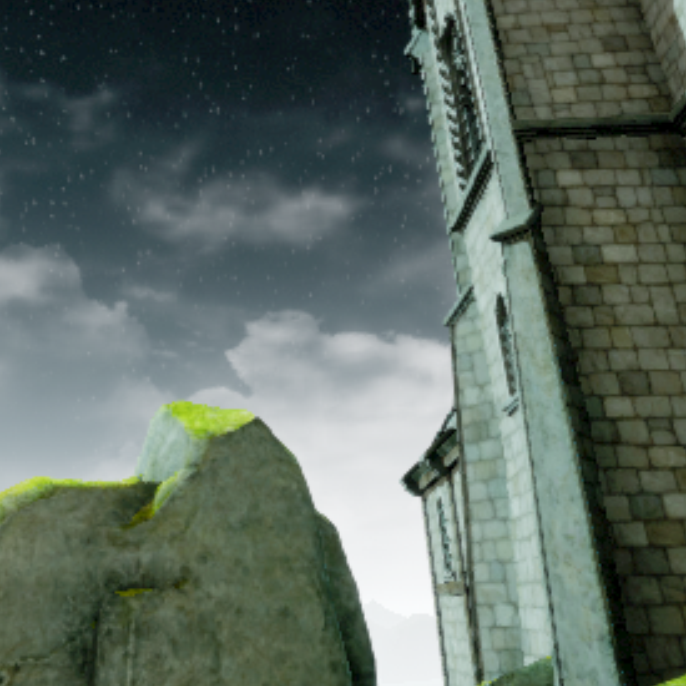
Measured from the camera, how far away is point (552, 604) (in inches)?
455

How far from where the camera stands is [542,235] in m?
13.4

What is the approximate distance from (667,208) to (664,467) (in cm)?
433

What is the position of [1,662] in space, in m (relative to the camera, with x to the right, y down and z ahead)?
(-3.07, 2.75, 7.44)

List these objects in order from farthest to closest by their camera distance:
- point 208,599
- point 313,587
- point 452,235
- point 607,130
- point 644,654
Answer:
point 452,235 → point 607,130 → point 644,654 → point 313,587 → point 208,599

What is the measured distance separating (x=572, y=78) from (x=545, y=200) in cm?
267

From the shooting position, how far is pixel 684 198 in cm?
1384

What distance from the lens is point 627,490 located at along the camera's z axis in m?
12.2

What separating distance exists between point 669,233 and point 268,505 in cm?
841

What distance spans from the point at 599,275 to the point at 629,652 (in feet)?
17.6

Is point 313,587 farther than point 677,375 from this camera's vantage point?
No

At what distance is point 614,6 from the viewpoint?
15.0 m

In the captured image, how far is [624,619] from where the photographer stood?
11.5 meters

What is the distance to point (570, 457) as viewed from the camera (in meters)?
11.8

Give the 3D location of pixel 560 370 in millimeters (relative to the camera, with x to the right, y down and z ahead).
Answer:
(3103, 256, 12207)

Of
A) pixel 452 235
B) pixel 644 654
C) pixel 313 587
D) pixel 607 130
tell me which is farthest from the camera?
pixel 452 235

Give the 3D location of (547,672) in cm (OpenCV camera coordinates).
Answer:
(257, 408, 1153)

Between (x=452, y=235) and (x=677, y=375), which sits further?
(x=452, y=235)

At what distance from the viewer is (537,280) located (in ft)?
41.7

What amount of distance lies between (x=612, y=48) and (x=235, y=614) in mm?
11977

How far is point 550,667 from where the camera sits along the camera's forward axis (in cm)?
1156

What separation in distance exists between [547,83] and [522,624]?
31.3 ft

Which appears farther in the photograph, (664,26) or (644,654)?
(664,26)
